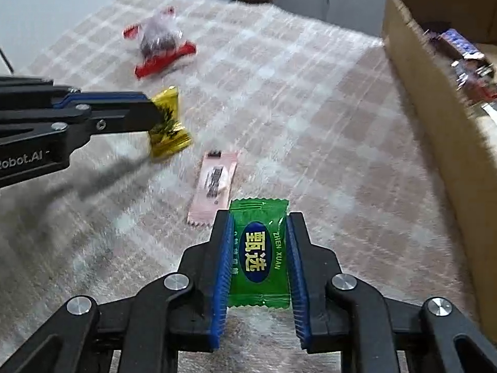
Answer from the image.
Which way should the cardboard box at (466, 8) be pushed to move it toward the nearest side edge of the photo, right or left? Right.
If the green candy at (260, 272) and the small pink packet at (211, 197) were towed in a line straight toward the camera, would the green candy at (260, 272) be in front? Yes.
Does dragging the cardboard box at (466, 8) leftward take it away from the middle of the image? No.
